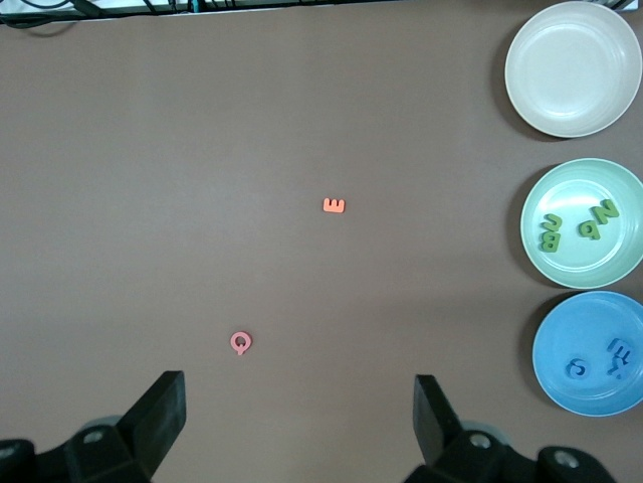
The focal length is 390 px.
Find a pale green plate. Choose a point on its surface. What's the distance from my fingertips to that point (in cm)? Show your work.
Where the fingertips would meet: at (300, 393), depth ≈ 16.4 cm
Pale green plate: at (568, 252), depth ≈ 60.9 cm
Forward = object depth − fingertip depth = 60.9 − 16.4 = 44.5 cm
Right of the fingertips ≈ 39.4 cm
Down from the fingertips ≈ -5.2 cm
Total distance = √(forward² + right² + down²) = √(44.5² + 39.4² + (-5.2)²) = 59.7 cm
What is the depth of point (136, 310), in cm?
64.8
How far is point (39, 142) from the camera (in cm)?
64.0
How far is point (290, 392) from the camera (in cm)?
64.5
